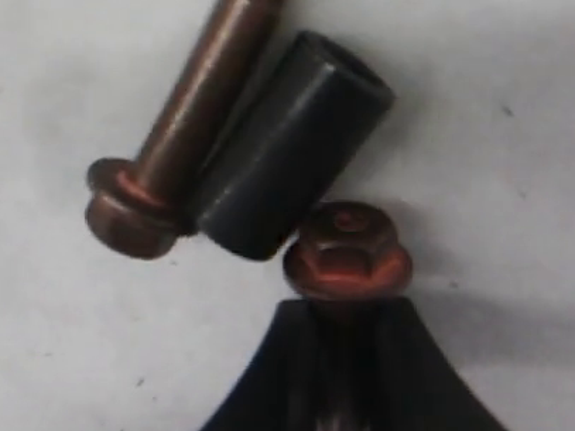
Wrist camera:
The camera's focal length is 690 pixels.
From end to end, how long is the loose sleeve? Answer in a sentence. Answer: My estimate is 35 millimetres.
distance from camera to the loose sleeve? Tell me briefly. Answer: Looks like 101 millimetres.
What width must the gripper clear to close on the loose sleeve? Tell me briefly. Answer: 17 millimetres or so.
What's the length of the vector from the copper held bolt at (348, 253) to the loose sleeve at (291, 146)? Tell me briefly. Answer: 18 millimetres or so.
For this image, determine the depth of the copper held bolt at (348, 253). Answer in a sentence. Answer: I'd say 104 millimetres.
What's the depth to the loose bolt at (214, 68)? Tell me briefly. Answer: Maybe 105 millimetres.
